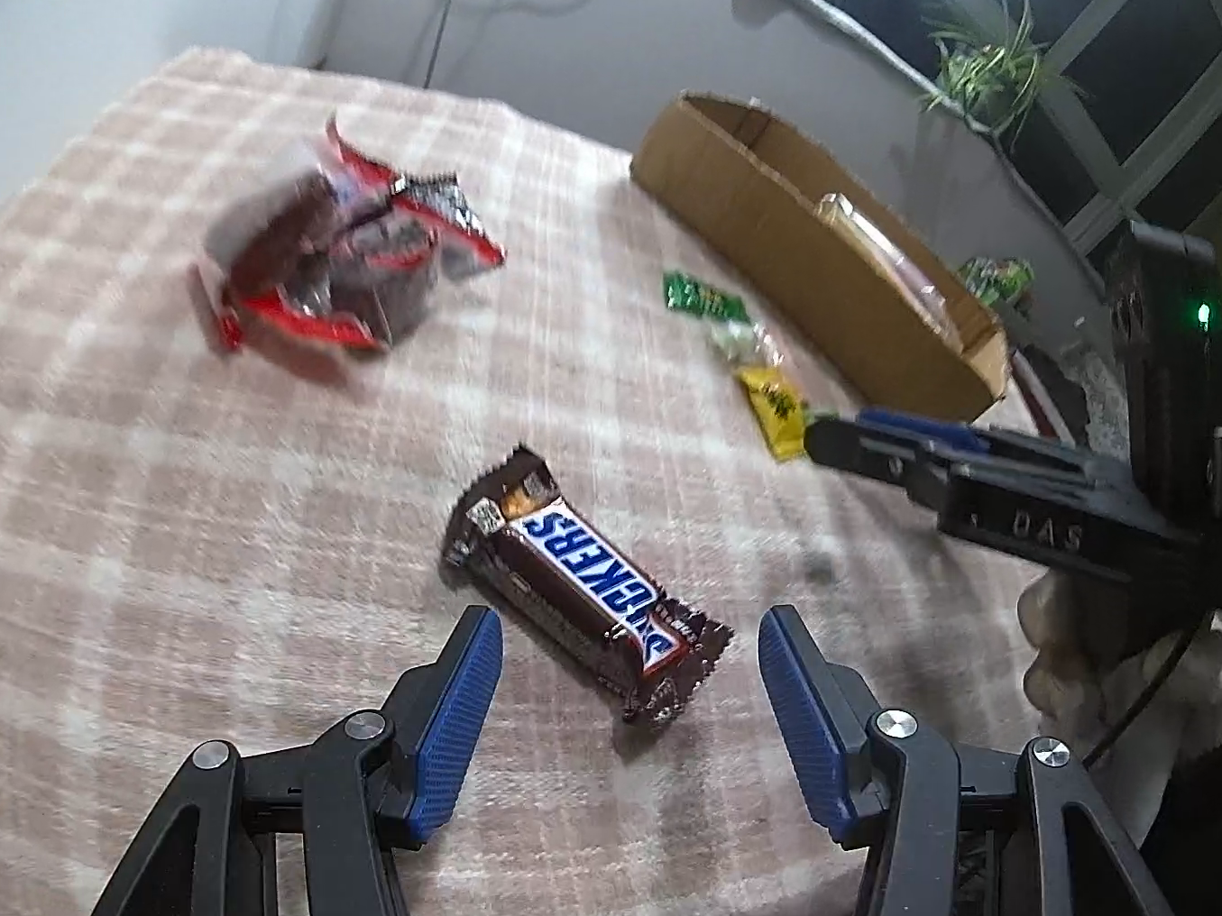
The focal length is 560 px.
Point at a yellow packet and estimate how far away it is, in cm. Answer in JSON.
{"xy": [778, 408], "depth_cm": 23.4}
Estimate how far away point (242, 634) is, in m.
0.103
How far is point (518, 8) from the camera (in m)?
0.493
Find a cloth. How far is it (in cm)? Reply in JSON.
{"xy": [172, 543], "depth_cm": 10.3}
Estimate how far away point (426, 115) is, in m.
0.252
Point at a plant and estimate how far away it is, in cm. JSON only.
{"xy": [994, 83], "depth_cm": 50.6}
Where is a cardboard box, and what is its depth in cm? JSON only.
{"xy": [733, 172], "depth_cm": 26.4}
